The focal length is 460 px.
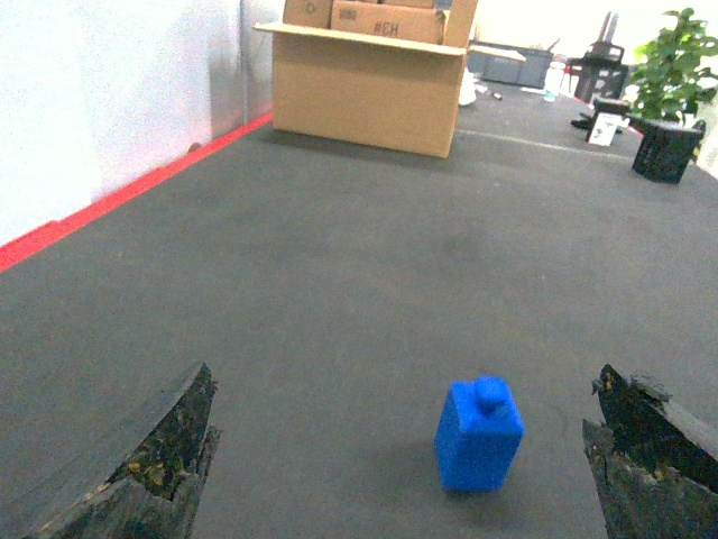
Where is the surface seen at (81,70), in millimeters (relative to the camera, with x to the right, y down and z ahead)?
(-414, -304, 647)

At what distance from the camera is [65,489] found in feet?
0.206

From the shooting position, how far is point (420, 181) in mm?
965

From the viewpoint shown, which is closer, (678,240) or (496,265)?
(496,265)

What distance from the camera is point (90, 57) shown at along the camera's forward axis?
0.659 meters

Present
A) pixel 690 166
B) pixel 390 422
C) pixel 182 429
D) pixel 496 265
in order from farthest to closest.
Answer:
pixel 690 166 > pixel 496 265 > pixel 390 422 > pixel 182 429

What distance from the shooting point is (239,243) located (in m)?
0.643

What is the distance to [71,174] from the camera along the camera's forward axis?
66.3 cm

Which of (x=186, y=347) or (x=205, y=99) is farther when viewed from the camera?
(x=205, y=99)

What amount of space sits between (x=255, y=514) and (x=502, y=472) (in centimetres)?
17.8

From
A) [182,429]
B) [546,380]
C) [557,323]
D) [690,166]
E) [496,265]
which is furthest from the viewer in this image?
[690,166]

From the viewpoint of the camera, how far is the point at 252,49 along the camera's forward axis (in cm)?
118.6

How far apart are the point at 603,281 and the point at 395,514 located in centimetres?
50.2

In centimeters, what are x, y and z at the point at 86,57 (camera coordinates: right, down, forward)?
(-41.0, -32.5, 65.4)

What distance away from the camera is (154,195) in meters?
0.751

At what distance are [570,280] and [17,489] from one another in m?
0.652

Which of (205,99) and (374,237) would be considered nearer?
(374,237)

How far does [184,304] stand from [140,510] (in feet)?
1.537

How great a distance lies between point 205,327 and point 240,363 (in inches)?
2.73

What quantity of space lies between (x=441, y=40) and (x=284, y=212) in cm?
59.3

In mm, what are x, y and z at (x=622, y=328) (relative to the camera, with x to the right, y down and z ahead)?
(313, 59, 559)

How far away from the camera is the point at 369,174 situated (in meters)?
0.964

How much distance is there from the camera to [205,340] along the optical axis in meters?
0.457
